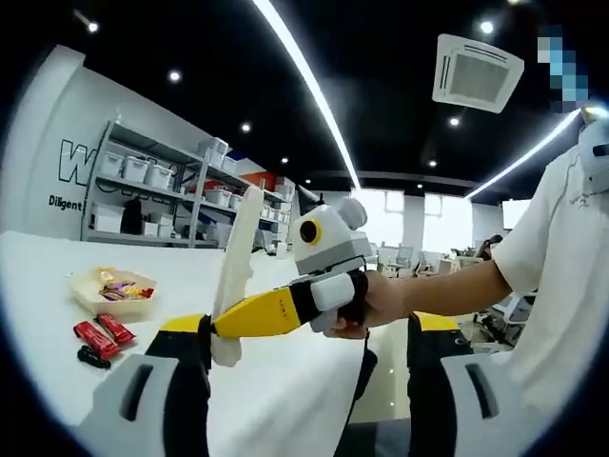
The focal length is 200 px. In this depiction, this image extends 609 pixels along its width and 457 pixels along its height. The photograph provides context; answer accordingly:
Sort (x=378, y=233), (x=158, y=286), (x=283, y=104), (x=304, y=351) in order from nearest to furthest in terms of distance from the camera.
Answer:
(x=304, y=351) → (x=158, y=286) → (x=283, y=104) → (x=378, y=233)

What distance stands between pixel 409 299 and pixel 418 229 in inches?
206.98

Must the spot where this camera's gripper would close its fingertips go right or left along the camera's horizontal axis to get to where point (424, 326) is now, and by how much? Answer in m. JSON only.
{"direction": "right", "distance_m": 0.064}

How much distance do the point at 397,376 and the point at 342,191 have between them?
5580mm

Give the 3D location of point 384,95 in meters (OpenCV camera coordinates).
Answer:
(1.068, -1.851, 2.205)

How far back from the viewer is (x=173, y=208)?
247.0cm

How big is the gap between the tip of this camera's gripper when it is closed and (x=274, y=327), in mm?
28

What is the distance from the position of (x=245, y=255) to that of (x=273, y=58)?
2643mm

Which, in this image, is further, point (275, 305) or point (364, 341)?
point (364, 341)

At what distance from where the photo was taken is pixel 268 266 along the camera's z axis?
1.064 m

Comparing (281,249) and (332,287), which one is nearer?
(332,287)

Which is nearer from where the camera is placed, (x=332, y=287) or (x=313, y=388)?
(x=332, y=287)

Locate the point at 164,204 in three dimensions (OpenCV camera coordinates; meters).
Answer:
(-2.064, -0.350, 2.328)

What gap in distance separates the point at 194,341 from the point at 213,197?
3037mm

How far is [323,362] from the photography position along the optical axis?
0.761 ft

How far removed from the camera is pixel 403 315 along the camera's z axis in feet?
0.697

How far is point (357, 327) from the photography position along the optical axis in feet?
0.603

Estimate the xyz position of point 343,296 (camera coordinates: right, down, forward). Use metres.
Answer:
(0.026, 0.049, 0.138)

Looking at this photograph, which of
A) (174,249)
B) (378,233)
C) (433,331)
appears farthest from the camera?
(378,233)

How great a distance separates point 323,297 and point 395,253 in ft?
16.306

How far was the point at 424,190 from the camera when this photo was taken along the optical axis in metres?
4.740

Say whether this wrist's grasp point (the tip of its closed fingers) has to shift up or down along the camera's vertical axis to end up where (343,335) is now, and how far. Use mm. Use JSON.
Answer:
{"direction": "down", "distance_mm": 59}

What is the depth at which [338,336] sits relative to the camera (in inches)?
7.28

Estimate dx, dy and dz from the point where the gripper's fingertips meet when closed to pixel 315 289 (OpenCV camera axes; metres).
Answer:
(0.007, -0.010, 0.005)

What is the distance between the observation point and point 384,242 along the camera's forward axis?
4990 mm

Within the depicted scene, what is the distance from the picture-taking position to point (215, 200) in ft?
8.945

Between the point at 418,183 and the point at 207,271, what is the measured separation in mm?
5216
